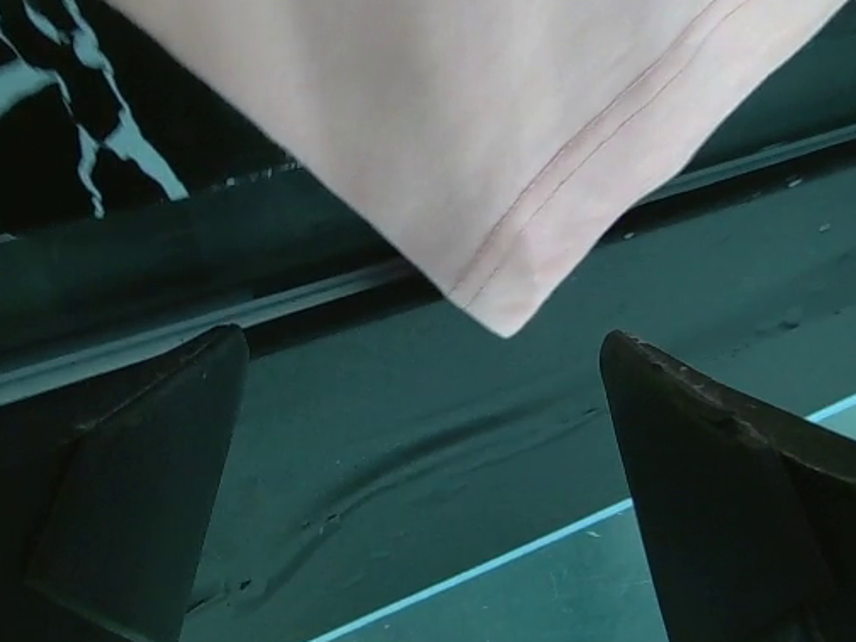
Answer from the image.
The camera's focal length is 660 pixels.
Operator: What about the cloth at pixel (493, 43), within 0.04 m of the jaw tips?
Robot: Nope.
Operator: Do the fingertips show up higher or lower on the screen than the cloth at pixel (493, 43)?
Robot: Lower.
